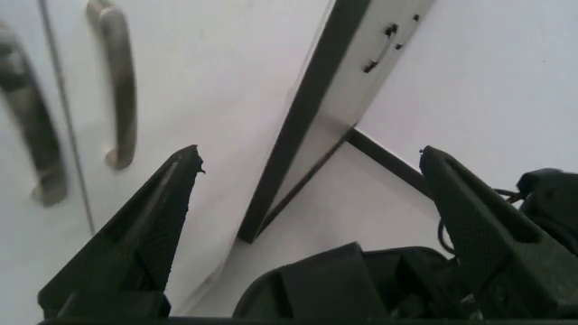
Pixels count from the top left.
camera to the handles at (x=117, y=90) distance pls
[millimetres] approx. 174 mm
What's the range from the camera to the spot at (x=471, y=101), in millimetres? approx. 1208 mm
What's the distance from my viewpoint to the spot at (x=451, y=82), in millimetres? approx. 1204 mm
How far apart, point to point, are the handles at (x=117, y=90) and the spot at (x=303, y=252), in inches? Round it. approx. 38 in
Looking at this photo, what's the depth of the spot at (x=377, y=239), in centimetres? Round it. approx. 122 cm
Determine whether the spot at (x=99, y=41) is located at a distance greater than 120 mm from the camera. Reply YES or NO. YES
